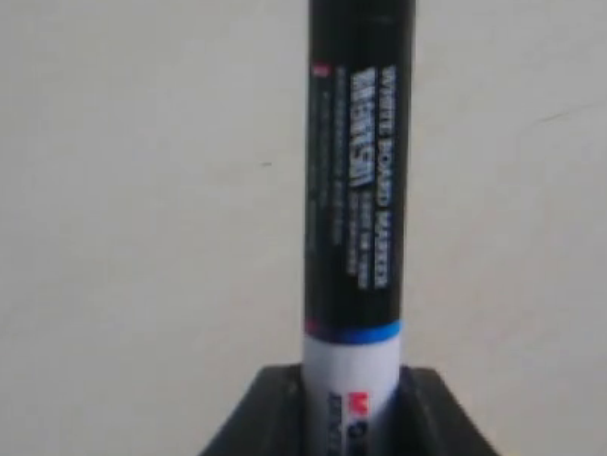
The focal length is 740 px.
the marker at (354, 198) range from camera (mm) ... 95
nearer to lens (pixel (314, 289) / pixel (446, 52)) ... pixel (314, 289)
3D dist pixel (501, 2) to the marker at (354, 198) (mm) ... 221
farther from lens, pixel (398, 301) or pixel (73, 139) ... pixel (73, 139)
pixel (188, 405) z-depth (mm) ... 323
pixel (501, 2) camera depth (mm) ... 287
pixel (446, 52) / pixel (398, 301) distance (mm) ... 212
